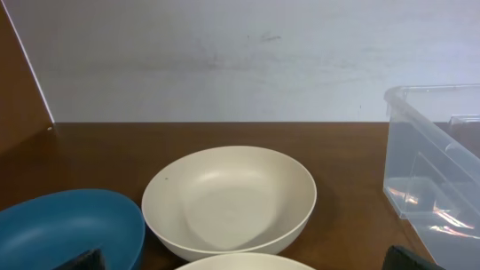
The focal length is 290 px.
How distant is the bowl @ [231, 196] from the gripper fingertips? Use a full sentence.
The gap from the gripper tips to the bowl @ [231, 196] is around 30.6cm.

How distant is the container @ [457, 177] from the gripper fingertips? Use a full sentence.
The gap from the gripper tips to the container @ [457, 177] is around 22.4cm.

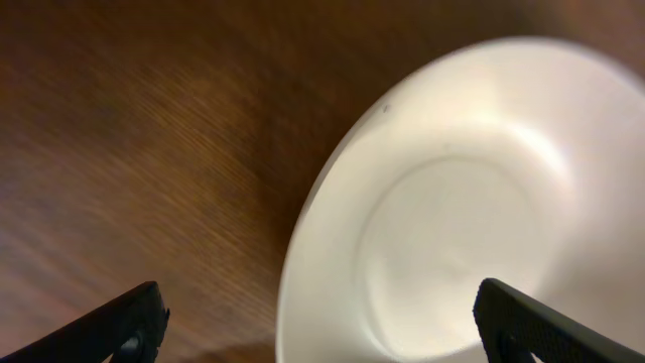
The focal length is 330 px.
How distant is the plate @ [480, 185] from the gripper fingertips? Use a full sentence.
The gap from the gripper tips to the plate @ [480, 185] is around 12.3cm.

